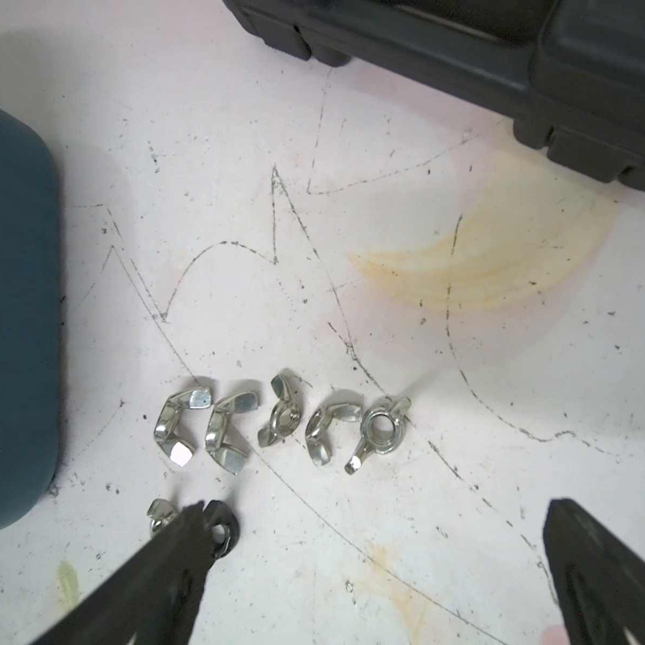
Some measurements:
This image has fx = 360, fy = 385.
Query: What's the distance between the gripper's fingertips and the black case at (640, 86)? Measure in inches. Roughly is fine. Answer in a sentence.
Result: The straight-line distance between the gripper tips and the black case is 6 inches.
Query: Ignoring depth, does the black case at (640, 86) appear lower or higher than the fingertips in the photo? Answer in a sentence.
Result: The black case at (640, 86) is higher in the photo.
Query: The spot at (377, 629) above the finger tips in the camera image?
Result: No.
